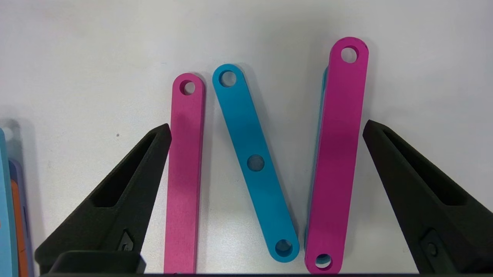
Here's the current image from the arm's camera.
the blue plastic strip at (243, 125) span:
116 mm
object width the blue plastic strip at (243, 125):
18 mm
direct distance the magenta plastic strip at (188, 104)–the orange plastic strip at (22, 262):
140 mm
